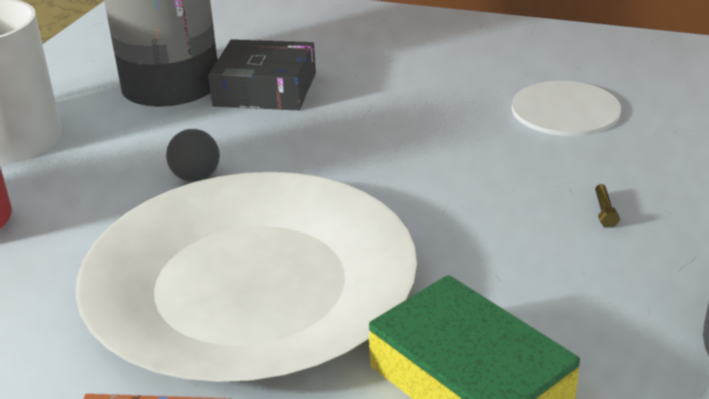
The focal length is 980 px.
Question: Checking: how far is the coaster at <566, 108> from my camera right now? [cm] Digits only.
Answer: 80.7

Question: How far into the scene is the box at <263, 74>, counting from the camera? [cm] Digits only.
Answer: 81.7

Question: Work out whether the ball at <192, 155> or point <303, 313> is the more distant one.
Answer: ball at <192, 155>

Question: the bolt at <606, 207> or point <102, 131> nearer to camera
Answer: bolt at <606, 207>

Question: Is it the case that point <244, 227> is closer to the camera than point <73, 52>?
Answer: yes

